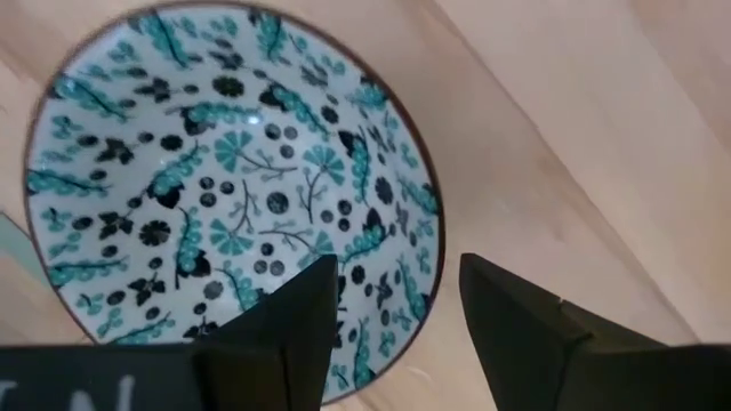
What translation, sideways and vertical only, points the jaws at the top patterned bowl located at (226,164)? (in metres) Roughly is fine. Return JSON. Positive means right and up. -> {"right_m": -0.07, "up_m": 0.02}
Camera-to-top patterned bowl located at (226,164) range? (in metres) Roughly is fine. Return JSON. -> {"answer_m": 0.14}
